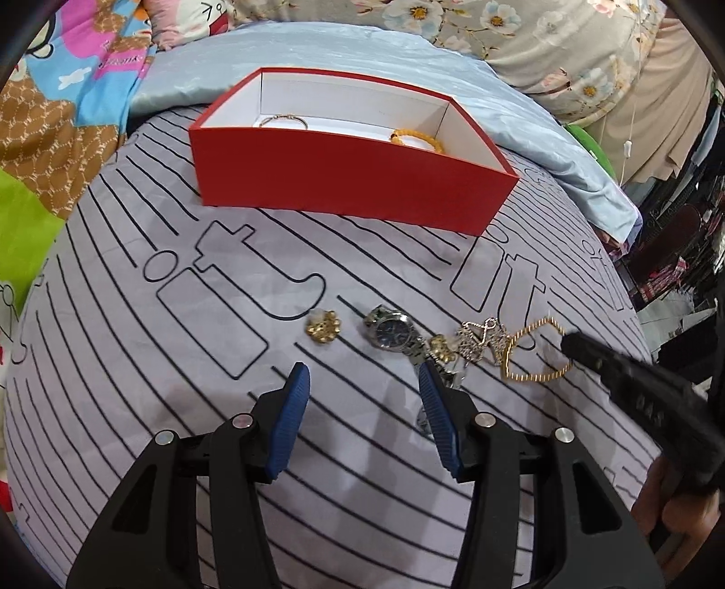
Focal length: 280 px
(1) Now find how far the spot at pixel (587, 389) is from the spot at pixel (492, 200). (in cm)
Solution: That's roughly 17.5cm.
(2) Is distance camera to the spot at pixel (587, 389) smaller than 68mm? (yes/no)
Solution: no
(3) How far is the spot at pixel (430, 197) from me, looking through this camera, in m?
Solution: Somewhere near 0.184m.
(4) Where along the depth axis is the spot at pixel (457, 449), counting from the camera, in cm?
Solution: Its depth is about 6.7cm.
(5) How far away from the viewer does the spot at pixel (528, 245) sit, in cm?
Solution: 23.5cm.
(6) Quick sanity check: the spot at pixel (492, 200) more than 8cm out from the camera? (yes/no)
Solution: yes
